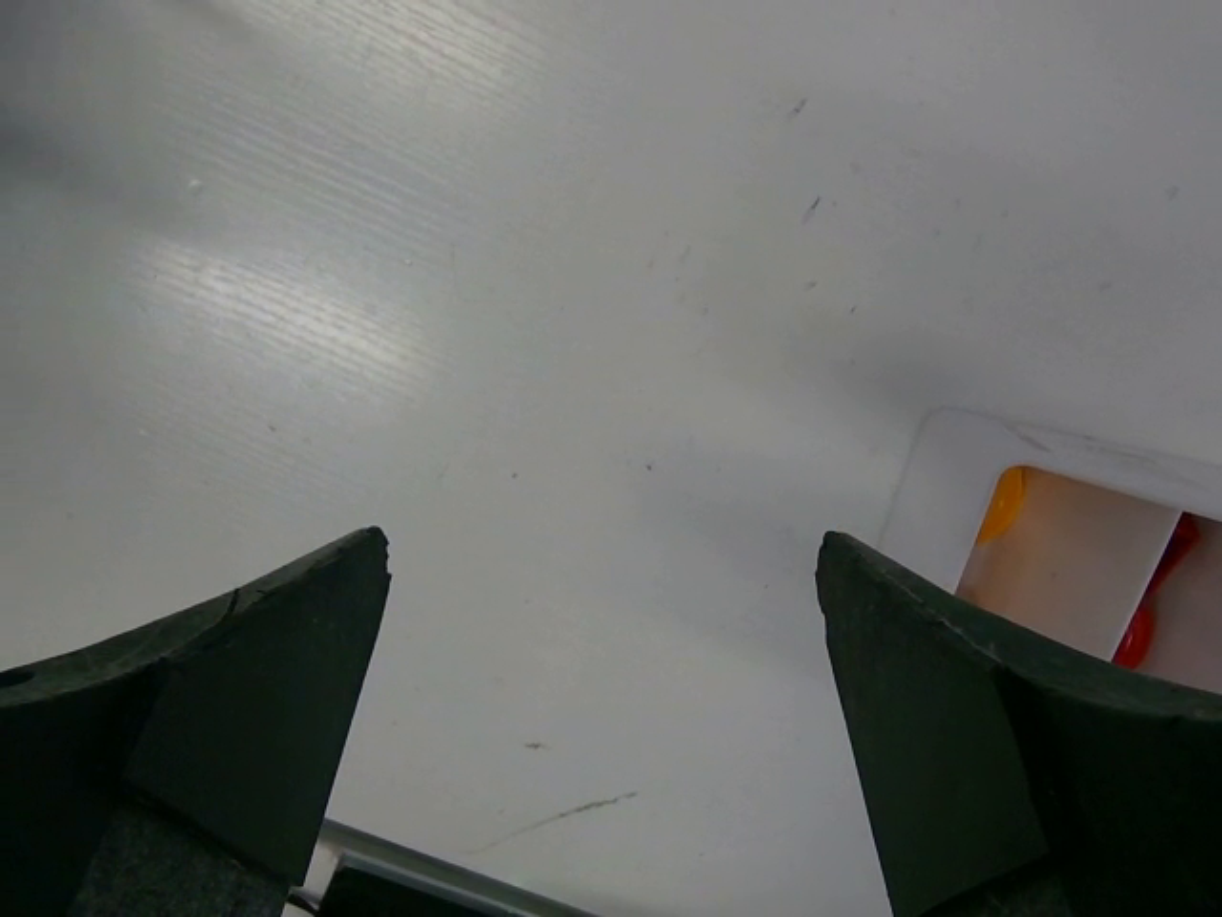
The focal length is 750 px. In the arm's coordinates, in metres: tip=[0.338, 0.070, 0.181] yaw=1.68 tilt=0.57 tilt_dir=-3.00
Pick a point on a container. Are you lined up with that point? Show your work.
Container: at (936, 488)
Going straight down, the gripper lands at: (628, 377)
Gap right in the picture ≈ 0.120 m
Gap up in the picture ≈ -0.037 m
Picture right, in the arm's axes = (cos(yaw), sin(yaw)) = (cos(1.68), sin(1.68)) = (-0.109, 0.994)
Picture up, in the arm's axes = (-sin(yaw), cos(yaw)) = (-0.994, -0.109)
Move = gap right × picture right + gap up × picture up = 0.120 × (-0.109, 0.994) + (-0.037) × (-0.994, -0.109) = (0.024, 0.123) m
Goal = tip + move = (0.338, 0.070) + (0.024, 0.123) = (0.362, 0.193) m
Length of the move = √(0.024² + 0.123²) = 0.125 m
Lined up (within 0.02 m)? 0.125 ≥ 0.02, so no
